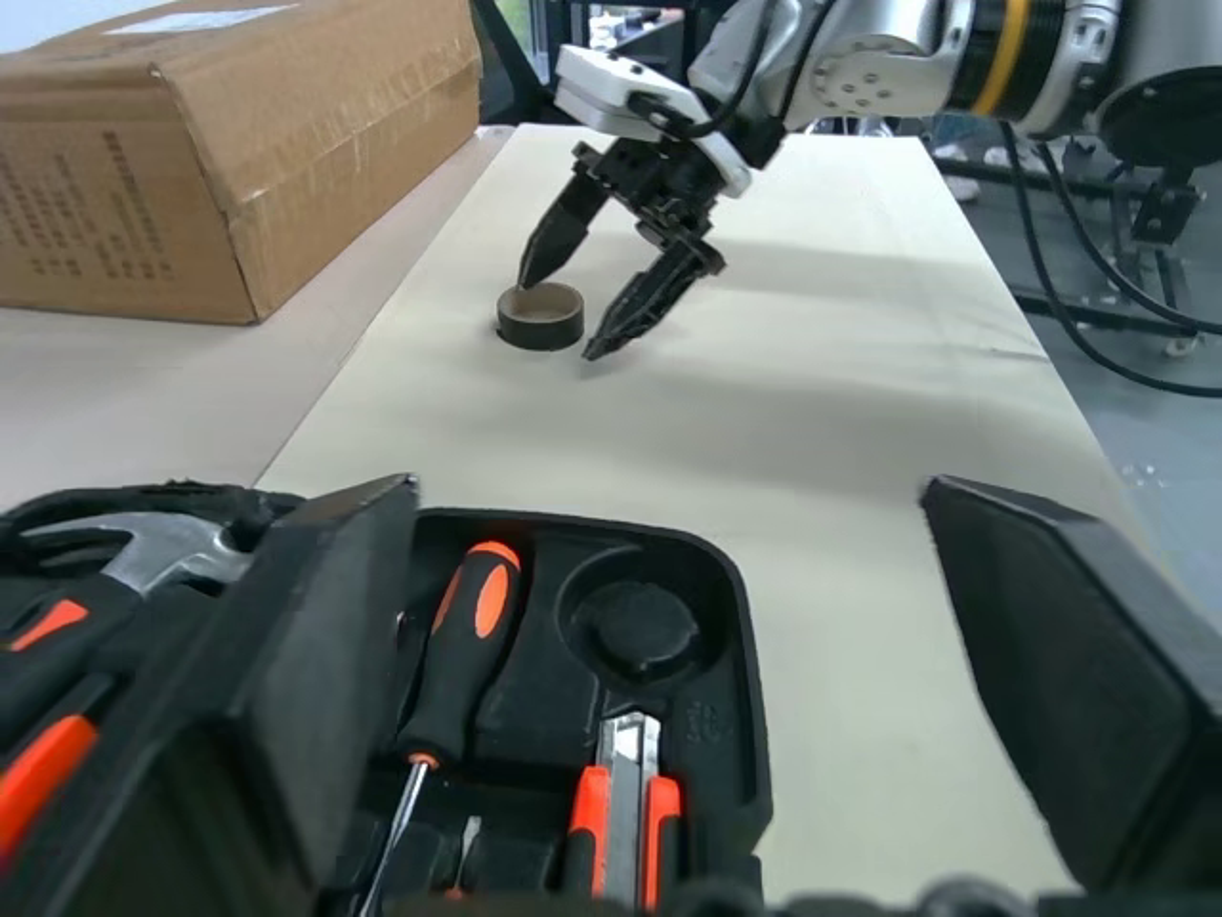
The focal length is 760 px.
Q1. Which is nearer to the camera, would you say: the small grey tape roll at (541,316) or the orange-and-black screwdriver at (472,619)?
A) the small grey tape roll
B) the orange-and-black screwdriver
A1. B) the orange-and-black screwdriver

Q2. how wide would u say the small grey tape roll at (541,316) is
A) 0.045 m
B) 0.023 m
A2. A) 0.045 m

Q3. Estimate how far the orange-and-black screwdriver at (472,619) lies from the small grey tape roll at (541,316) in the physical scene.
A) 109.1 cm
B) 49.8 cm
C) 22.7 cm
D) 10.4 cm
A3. C) 22.7 cm

